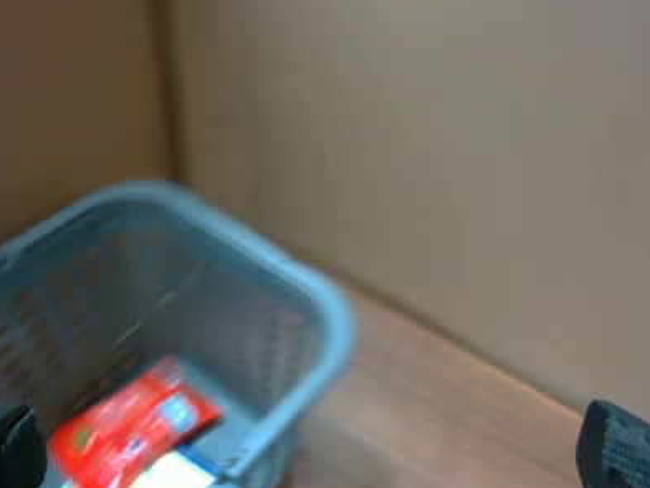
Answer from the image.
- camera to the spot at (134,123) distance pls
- 66.1 cm
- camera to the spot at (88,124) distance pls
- 59.7 cm
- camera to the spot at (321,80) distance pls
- 64.3 cm
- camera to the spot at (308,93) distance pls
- 66.7 cm
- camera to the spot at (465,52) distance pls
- 52.4 cm
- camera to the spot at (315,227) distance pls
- 81.2 cm
